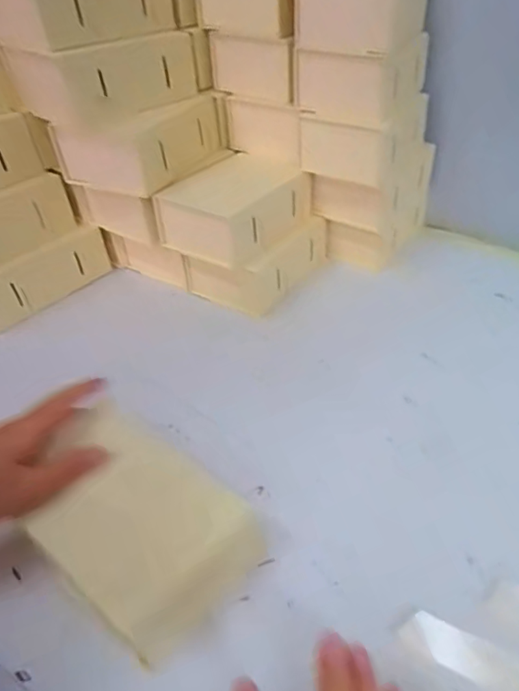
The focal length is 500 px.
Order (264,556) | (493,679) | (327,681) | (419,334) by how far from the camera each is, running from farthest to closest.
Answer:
1. (419,334)
2. (264,556)
3. (493,679)
4. (327,681)

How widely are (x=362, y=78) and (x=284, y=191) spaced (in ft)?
0.444

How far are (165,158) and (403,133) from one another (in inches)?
10.53

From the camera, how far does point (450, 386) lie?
46.6cm

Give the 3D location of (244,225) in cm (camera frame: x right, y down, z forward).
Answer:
(-1.0, -12.0, 51.9)

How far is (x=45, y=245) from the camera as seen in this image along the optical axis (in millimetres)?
580

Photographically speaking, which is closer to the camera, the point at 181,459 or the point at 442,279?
the point at 181,459

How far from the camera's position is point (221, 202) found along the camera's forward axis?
527mm

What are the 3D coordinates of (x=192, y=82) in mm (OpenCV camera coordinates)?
(-68, -291, 587)

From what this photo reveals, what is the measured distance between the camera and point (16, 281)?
564 millimetres

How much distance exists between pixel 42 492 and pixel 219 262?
0.304m

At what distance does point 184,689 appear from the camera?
0.964ft

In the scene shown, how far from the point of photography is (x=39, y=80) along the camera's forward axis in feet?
1.730

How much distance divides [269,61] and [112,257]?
11.45 inches

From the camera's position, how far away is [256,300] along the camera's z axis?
0.559 meters

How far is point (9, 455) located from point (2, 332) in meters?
0.291

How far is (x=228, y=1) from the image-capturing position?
1.789 ft

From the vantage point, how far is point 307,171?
0.581m

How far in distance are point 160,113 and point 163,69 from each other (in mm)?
48

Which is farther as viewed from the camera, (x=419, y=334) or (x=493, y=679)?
(x=419, y=334)

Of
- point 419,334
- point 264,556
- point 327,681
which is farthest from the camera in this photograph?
point 419,334

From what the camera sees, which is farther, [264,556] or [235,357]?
[235,357]

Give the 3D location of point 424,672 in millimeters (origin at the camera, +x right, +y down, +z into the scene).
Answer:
(101, 198, 276)
